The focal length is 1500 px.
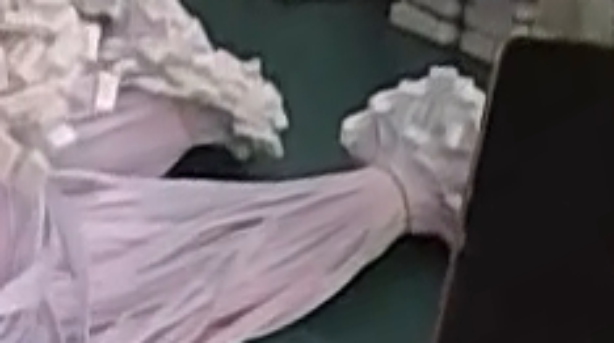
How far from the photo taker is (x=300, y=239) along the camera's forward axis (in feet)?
2.241

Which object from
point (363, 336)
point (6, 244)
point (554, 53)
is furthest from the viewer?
point (363, 336)

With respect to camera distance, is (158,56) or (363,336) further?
(158,56)

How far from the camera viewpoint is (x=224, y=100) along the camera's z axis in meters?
0.833

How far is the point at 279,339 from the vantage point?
2.177 feet

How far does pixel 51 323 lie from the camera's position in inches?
23.48

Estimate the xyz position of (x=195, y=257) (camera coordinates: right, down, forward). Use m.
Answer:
(-0.049, 0.038, 0.654)

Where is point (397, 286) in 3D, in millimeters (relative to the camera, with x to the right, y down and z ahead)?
(43, 54, 705)

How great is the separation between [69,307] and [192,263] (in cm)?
6.8

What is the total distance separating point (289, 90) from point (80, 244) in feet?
0.772

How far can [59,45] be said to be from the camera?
0.504 meters

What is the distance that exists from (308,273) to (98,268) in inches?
3.90

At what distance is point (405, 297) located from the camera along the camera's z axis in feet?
2.297

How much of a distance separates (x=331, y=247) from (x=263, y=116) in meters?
0.174

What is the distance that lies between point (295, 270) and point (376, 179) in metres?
0.076

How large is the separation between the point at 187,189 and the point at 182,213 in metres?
0.041

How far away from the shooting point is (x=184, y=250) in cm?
65.7

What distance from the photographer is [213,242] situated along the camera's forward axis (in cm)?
66.5

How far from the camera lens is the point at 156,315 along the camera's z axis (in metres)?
0.627

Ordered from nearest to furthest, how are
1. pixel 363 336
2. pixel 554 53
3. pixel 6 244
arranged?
pixel 554 53, pixel 6 244, pixel 363 336

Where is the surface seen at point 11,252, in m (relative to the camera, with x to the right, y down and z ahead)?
(-0.114, 0.031, 0.579)

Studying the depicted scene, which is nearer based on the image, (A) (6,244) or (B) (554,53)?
(B) (554,53)
